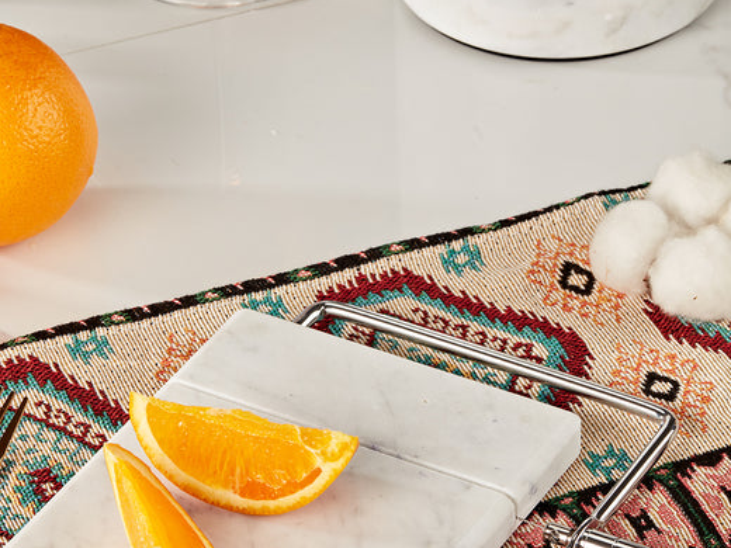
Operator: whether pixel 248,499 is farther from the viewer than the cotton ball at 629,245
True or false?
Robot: False.
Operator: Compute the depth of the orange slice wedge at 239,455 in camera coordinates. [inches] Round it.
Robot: It's roughly 28 in from the lens.
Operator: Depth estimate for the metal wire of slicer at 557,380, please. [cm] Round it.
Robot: I'd estimate 78 cm.
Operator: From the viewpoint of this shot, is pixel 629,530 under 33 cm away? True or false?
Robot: False.
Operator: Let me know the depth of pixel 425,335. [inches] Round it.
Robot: About 31 in.
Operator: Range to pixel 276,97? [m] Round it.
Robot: Close to 0.99 m.
